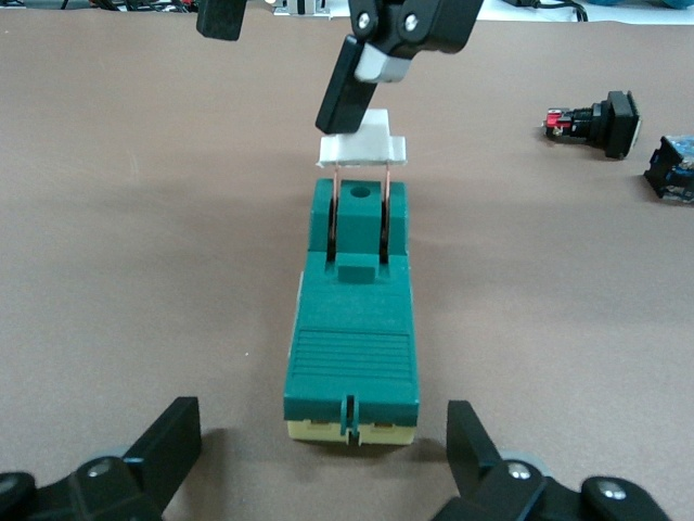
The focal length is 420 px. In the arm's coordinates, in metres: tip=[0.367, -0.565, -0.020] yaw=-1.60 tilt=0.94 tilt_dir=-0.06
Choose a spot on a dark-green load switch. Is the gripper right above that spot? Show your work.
Dark-green load switch: at (354, 327)
Going straight down, the gripper lands at: (324, 424)
Offset right in the image ≈ 0.011 m
Offset up in the image ≈ 0.013 m
Image right, in the arm's axes = (cos(yaw), sin(yaw)) = (cos(-1.60), sin(-1.60)) = (-0.029, -1.000)
Image up, in the arm's axes = (-sin(yaw), cos(yaw)) = (1.000, -0.029)
Move = offset right × image right + offset up × image up = 0.011 × (-0.029, -1.000) + 0.013 × (1.000, -0.029) = (0.013, -0.011) m
New position = tip + move = (0.367, -0.565) + (0.013, -0.011) = (0.380, -0.576) m
Length of the move = √(0.013² + (-0.011)²) = 0.017 m
Lined up (within 0.02 m)? 0.017 < 0.02, so yes
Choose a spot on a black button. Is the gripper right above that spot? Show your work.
Black button: at (594, 117)
Going straight down, the gripper lands at: (324, 424)
Offset right in the image ≈ 0.199 m
Offset up in the image ≈ 0.232 m
Image right, in the arm's axes = (cos(yaw), sin(yaw)) = (cos(-1.60), sin(-1.60)) = (-0.029, -1.000)
Image up, in the arm's axes = (-sin(yaw), cos(yaw)) = (1.000, -0.029)
Move = offset right × image right + offset up × image up = 0.199 × (-0.029, -1.000) + 0.232 × (1.000, -0.029) = (0.226, -0.206) m
New position = tip + move = (0.367, -0.565) + (0.226, -0.206) = (0.593, -0.771) m
Length of the move = √(0.226² + (-0.206)²) = 0.306 m
Lined up (within 0.02 m)? 0.306 ≥ 0.02, so no
